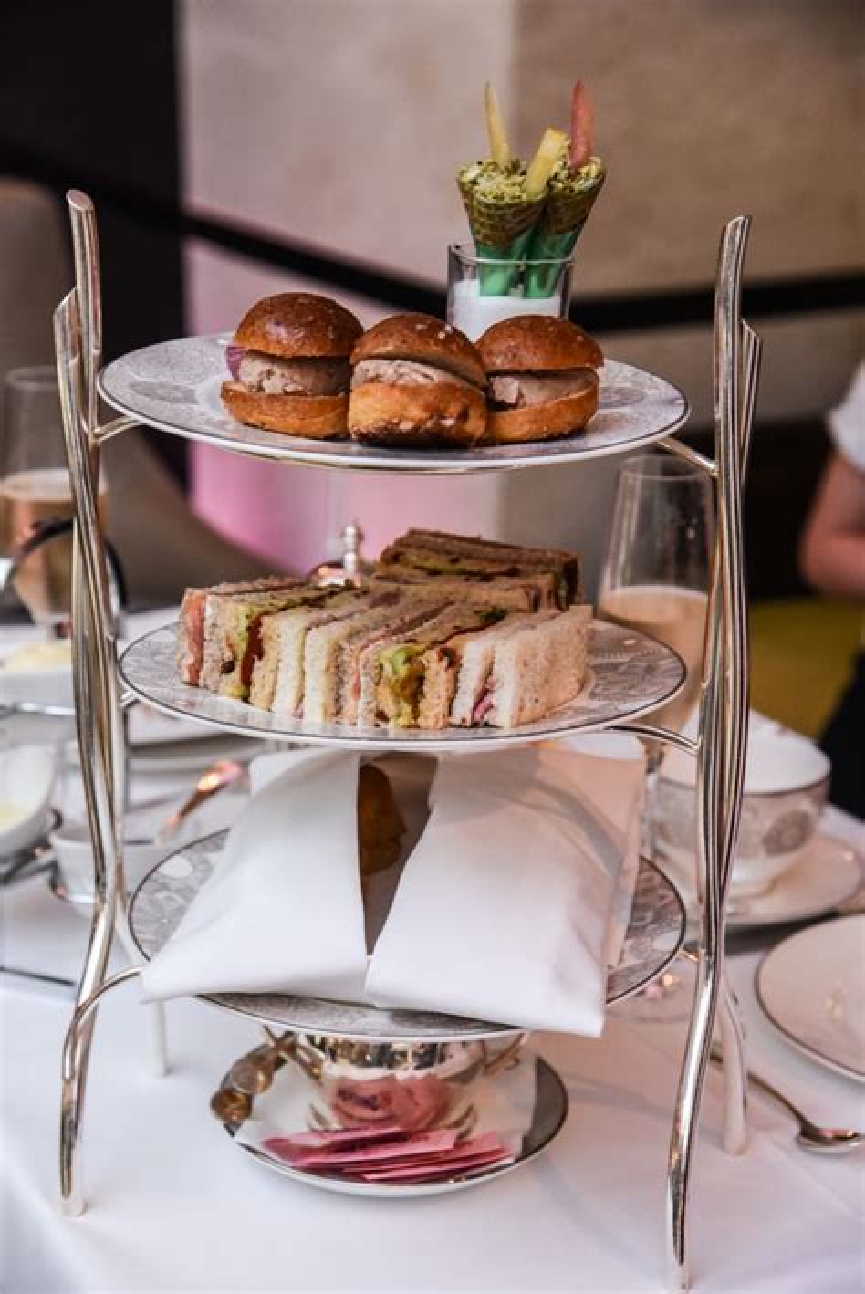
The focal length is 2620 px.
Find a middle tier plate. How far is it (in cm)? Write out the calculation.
Position in the image: (597, 709)
Opposite edges: (143, 698), (679, 687)
Apparent size = sqrt((679 - 143)**2 + (698 - 687)**2) = 536 px
Physical size ~ 23.4 cm
Distance = focal length * physical size / apparent size = 2620 * 23.4 / 536 = 114.4 cm
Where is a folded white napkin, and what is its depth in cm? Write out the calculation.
Position in the image: (453, 898)
Opposite edges: (179, 924), (635, 869)
Apparent size = sqrt((635 - 179)**2 + (924 - 869)**2) = 459 px
Physical size ~ 20.5 cm
Distance = focal length * physical size / apparent size = 2620 * 20.5 / 459 = 117.0 cm
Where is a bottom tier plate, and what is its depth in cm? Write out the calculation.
Position in the image: (382, 1022)
Opposite edges: (135, 940), (666, 962)
Apparent size = sqrt((666 - 135)**2 + (962 - 940)**2) = 531 px
Physical size ~ 24.5 cm
Distance = focal length * physical size / apparent size = 2620 * 24.5 / 531 = 120.9 cm
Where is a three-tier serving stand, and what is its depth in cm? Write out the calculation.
Position in the image: (703, 747)
Opposite edges: (83, 546), (730, 829)
Apparent size = sqrt((730 - 83)**2 + (829 - 546)**2) = 706 px
Physical size ~ 30.7 cm
Distance = focal length * physical size / apparent size = 2620 * 30.7 / 706 = 113.9 cm
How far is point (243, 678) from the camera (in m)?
1.134
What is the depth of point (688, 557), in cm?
143.9
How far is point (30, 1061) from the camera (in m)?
1.307
